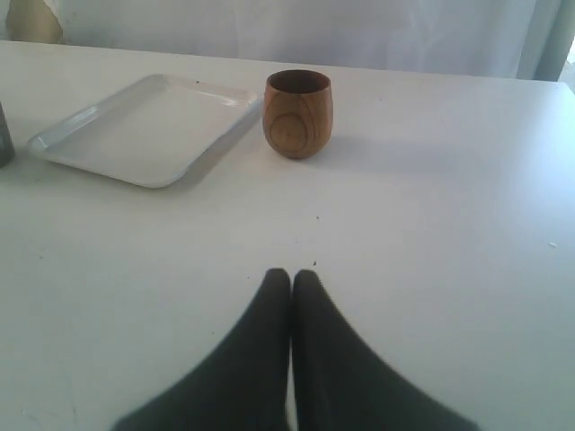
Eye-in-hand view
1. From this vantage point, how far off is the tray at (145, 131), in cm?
53.1cm.
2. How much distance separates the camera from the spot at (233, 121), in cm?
53.8cm.
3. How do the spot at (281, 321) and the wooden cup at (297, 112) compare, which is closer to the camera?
The spot at (281, 321).
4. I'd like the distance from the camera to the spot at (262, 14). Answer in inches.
29.2in.
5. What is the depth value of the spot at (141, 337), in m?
0.295m.
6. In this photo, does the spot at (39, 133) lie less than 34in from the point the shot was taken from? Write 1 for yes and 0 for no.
1
